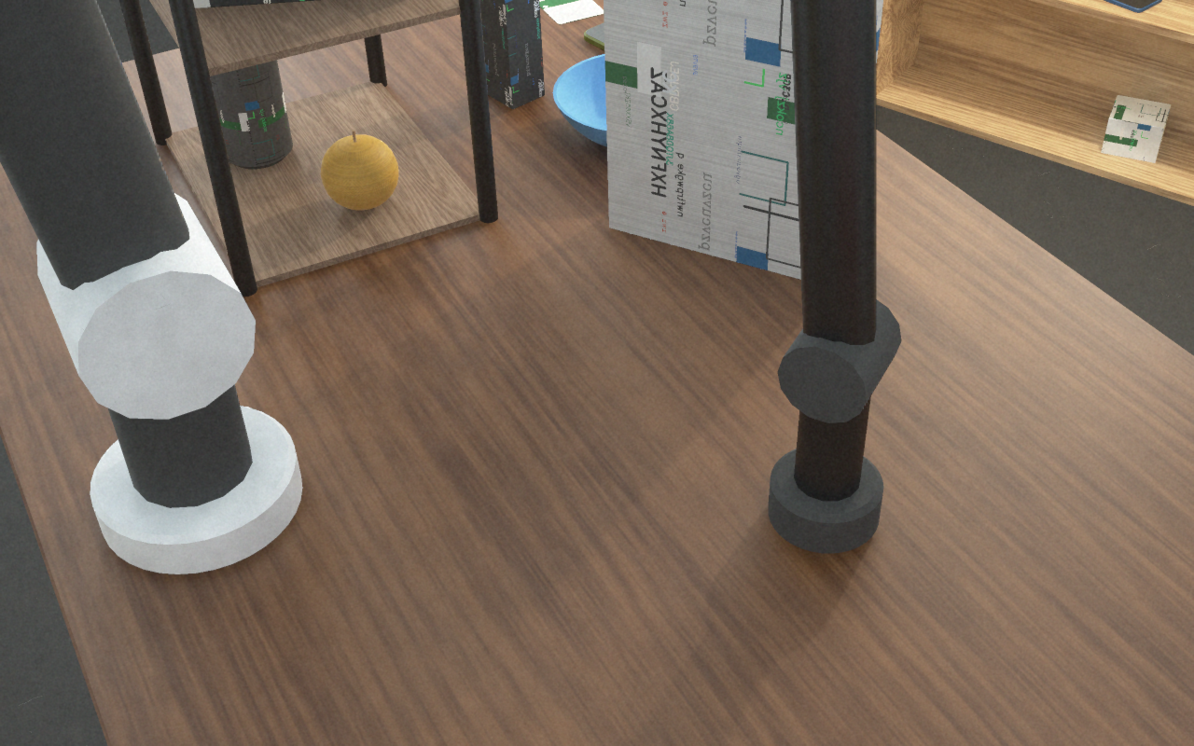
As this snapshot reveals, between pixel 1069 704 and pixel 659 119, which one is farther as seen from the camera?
pixel 659 119

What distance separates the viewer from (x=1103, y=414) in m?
0.99

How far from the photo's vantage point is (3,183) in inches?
49.63

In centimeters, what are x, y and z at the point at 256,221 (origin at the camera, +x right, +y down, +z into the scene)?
(-28.3, -12.6, 119.3)

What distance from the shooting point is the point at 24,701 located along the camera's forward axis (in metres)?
1.82

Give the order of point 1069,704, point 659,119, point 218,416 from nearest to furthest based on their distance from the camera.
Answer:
point 1069,704 → point 218,416 → point 659,119

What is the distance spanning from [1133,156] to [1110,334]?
179.1cm

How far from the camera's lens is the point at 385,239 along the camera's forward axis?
1.17m

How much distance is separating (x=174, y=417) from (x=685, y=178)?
17.71 inches

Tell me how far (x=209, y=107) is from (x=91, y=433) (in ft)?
0.80

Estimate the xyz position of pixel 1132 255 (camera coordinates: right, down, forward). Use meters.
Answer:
(0.929, -0.203, 2.488)

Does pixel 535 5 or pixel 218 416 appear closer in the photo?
pixel 218 416

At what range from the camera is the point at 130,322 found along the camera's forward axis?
2.562 feet

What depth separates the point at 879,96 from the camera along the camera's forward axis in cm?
290.3

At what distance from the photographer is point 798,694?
81.9 cm

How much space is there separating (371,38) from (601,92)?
0.22 m

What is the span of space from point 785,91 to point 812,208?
0.29 m

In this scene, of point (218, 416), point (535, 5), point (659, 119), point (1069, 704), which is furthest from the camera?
point (535, 5)

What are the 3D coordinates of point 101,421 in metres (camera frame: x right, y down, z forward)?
(-0.350, 0.035, 1.015)

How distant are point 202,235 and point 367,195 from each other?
0.34 metres

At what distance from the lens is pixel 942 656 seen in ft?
2.75

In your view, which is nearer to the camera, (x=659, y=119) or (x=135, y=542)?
(x=135, y=542)

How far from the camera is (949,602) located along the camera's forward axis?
868mm
